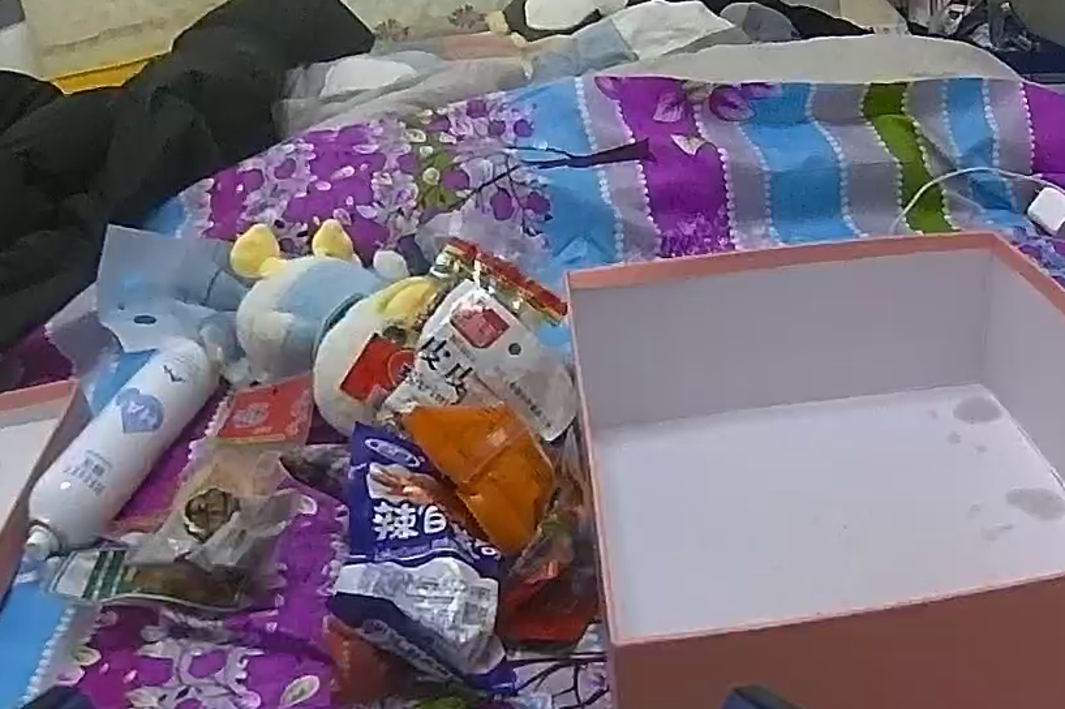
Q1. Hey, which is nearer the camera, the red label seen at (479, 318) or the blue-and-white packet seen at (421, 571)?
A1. It looks like the blue-and-white packet is nearer.

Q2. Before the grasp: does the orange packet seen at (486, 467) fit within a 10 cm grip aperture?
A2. Yes.

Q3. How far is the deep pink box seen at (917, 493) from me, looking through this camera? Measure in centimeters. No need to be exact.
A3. 55 cm.

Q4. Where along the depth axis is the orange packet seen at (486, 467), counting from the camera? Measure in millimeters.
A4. The depth is 541 mm.

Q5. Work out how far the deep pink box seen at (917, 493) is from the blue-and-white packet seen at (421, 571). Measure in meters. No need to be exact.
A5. That's roughly 0.32 m.

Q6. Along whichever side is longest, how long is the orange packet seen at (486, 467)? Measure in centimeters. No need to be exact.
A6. About 9 cm, I think.

